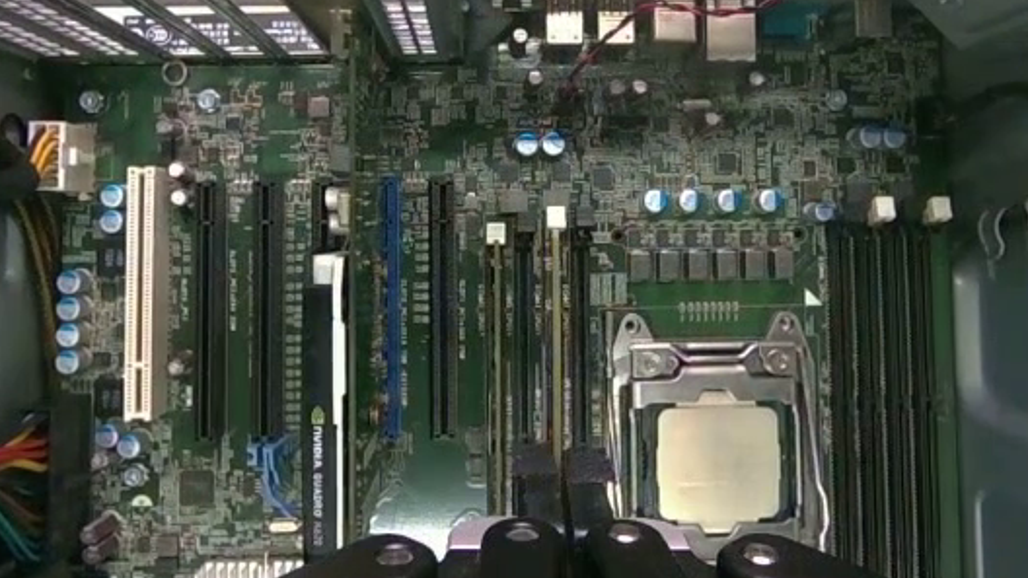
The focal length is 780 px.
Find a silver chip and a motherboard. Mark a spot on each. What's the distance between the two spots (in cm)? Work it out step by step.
Silver chip: at (725, 460), depth ≈ 26.8 cm
Motherboard: at (707, 125), depth ≈ 27.8 cm
Offset across the image ≈ 11.8 cm
Depth offset = 27.8 - 26.8 = 1.0 cm
Straight-line distance = √(offset across the image² + depth offset²) = √(11.8² + 1.0²) = 11.8 cm
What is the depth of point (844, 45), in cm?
27.6
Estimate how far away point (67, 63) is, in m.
0.27
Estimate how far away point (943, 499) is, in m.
0.28
